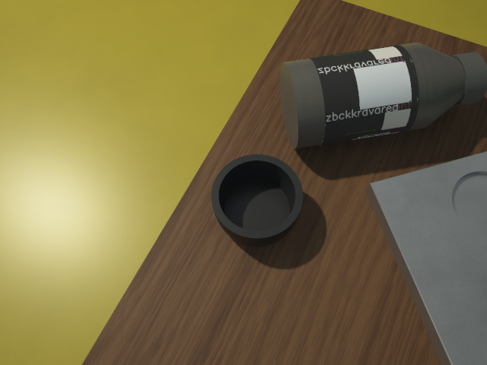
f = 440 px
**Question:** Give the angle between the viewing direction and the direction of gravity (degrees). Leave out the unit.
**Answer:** 25

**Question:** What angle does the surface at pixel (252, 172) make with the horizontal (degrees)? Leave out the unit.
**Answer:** 84

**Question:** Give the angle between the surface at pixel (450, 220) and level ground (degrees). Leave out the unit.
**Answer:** 0

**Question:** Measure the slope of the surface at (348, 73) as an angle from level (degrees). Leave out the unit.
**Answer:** 4

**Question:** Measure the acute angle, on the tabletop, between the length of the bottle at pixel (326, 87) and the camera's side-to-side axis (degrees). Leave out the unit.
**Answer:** 9

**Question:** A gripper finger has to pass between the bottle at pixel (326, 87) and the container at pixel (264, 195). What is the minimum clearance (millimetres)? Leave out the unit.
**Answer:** 14

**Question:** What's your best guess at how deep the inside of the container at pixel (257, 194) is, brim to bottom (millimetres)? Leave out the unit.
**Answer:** 21

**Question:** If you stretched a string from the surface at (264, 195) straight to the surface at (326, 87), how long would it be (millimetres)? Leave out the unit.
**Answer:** 71

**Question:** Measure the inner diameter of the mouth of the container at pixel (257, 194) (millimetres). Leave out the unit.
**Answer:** 42

